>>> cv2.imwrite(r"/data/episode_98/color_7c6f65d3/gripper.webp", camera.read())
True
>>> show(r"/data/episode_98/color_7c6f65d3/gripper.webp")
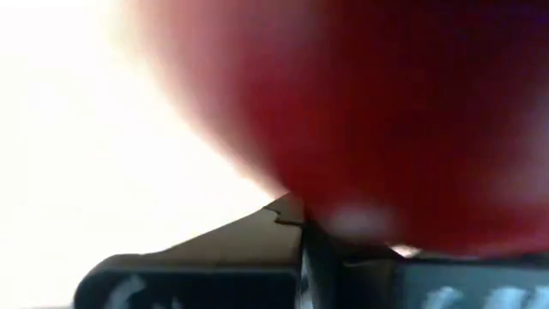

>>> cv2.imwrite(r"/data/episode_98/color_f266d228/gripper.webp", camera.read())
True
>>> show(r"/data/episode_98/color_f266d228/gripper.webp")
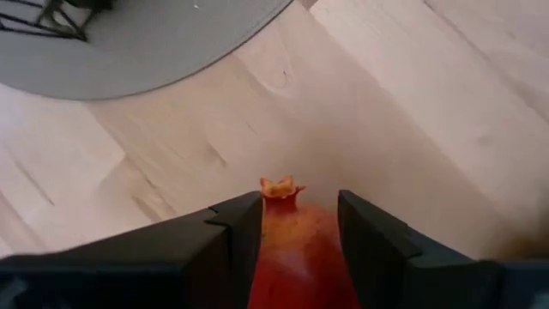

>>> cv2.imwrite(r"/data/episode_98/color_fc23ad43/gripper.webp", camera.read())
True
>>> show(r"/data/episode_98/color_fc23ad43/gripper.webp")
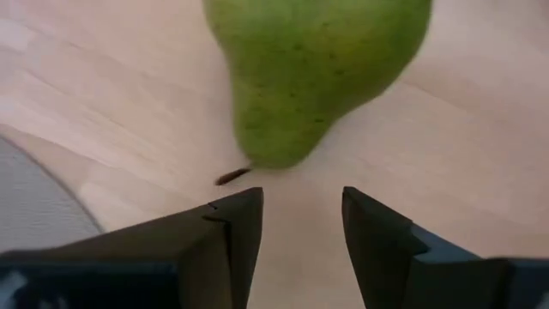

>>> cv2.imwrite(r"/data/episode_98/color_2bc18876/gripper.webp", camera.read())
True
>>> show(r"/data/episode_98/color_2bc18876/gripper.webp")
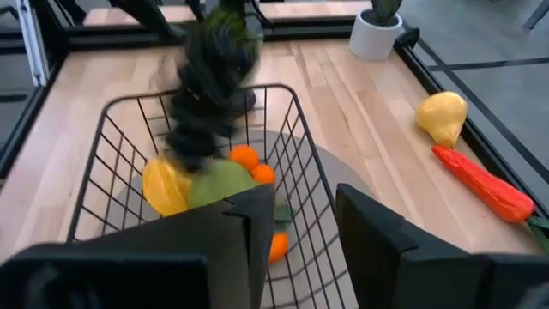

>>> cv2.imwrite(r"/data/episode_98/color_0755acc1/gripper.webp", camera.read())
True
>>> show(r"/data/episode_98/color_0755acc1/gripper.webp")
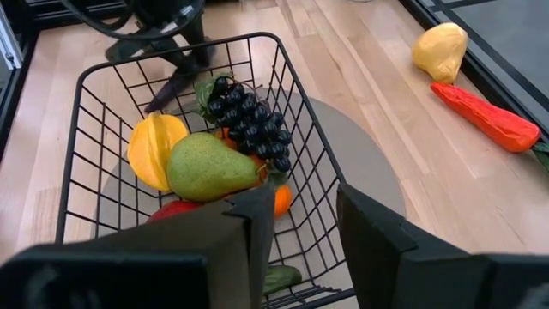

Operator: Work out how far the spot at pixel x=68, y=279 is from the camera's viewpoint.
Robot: The depth at the spot at pixel x=68, y=279 is 0.035 metres.
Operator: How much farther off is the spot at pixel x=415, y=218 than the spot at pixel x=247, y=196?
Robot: Along the optical axis, the spot at pixel x=415, y=218 is offset behind the spot at pixel x=247, y=196 by 0.244 metres.
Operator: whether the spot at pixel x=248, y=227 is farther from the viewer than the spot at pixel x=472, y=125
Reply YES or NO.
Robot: NO
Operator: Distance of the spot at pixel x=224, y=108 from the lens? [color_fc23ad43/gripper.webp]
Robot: Looking through the camera, the spot at pixel x=224, y=108 is about 0.137 metres away.
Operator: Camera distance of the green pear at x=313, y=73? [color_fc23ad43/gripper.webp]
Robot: The range from the camera to the green pear at x=313, y=73 is 0.078 metres.
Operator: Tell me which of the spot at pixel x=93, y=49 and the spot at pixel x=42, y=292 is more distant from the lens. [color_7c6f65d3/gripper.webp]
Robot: Between the spot at pixel x=93, y=49 and the spot at pixel x=42, y=292, the object deeper in the scene is the spot at pixel x=42, y=292.
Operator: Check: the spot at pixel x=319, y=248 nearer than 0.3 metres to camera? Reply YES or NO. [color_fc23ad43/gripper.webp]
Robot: YES
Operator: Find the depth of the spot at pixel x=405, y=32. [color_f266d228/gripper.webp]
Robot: The spot at pixel x=405, y=32 is at a depth of 0.148 metres.
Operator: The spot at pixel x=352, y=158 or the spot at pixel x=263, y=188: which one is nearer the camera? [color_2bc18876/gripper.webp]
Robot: The nearer to the camera, of the spot at pixel x=352, y=158 and the spot at pixel x=263, y=188, is the spot at pixel x=263, y=188.
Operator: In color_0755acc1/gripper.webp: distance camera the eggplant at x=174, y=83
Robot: From the lens, the eggplant at x=174, y=83 is about 0.410 metres away.
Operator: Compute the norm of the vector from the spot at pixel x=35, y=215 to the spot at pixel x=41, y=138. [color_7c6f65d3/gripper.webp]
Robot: From the spot at pixel x=35, y=215 to the spot at pixel x=41, y=138 it is 0.030 metres.
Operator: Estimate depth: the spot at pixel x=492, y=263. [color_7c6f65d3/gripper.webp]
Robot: In camera coordinates, the spot at pixel x=492, y=263 has a depth of 0.034 metres.
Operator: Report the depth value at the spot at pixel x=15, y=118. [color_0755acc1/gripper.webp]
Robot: As far as I can tell, the spot at pixel x=15, y=118 is 0.444 metres from the camera.
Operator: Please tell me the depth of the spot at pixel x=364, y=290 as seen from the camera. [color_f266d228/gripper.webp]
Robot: The spot at pixel x=364, y=290 sits 0.079 metres from the camera.
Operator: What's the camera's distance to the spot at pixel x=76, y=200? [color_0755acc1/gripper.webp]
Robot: The distance between the camera and the spot at pixel x=76, y=200 comes out to 0.361 metres.
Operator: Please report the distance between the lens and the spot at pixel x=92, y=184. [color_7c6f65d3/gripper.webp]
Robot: The range from the camera to the spot at pixel x=92, y=184 is 0.090 metres.
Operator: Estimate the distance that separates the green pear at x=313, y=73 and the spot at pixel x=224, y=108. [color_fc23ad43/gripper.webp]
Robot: Taking depth into account, the green pear at x=313, y=73 and the spot at pixel x=224, y=108 are 0.069 metres apart.
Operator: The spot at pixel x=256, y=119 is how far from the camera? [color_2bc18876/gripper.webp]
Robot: The depth of the spot at pixel x=256, y=119 is 0.492 metres.
